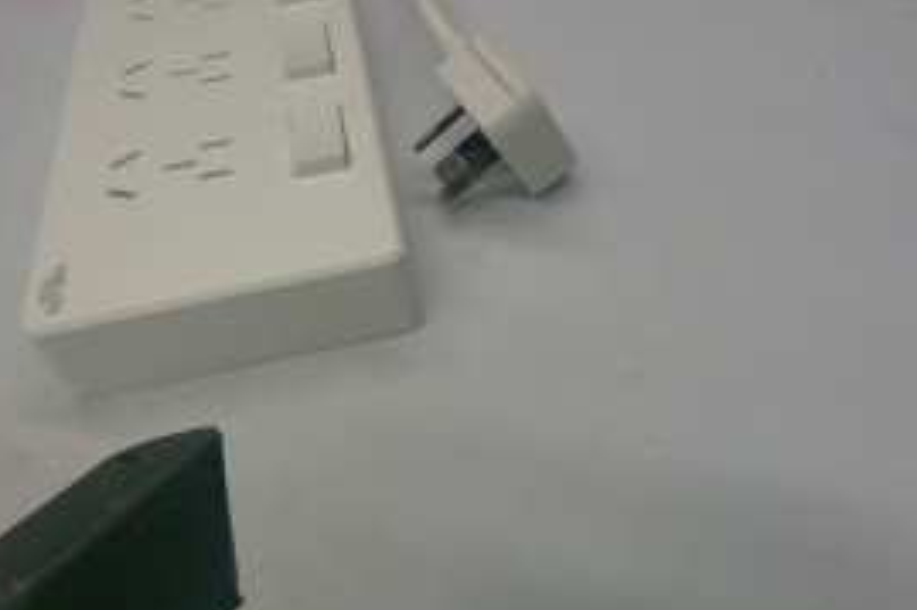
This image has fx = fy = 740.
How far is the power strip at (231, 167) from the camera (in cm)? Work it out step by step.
Actual size ≈ 8.5 cm
Endpoints: (44, 208), (380, 136)
Size in the image = √((380 − 44)² + (208 − 136)²) = 344 px
Distance from the camera = focal length × actual size ÷ size in the image = 740 × 8.5 ÷ 344 = 18.3 cm
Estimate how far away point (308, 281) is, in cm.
16.6
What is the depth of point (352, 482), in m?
0.161
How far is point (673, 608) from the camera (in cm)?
14.2
